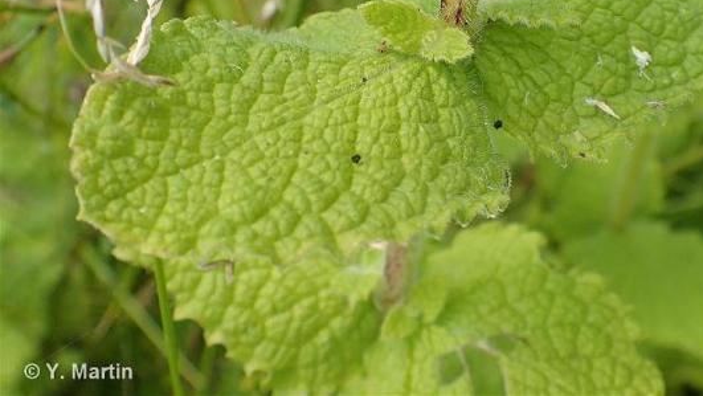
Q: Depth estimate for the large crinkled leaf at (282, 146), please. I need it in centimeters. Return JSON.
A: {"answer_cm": 14.3}
